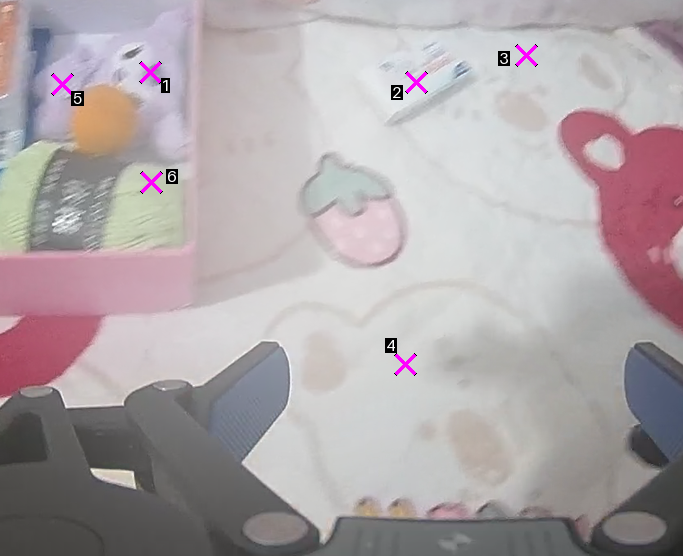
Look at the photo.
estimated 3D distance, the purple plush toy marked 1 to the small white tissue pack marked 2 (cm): 18
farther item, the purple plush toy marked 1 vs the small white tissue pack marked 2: small white tissue pack
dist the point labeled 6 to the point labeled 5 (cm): 11
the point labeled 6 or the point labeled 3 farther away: point labeled 3
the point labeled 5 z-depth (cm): 34
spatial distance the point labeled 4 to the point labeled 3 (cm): 28
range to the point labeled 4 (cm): 37
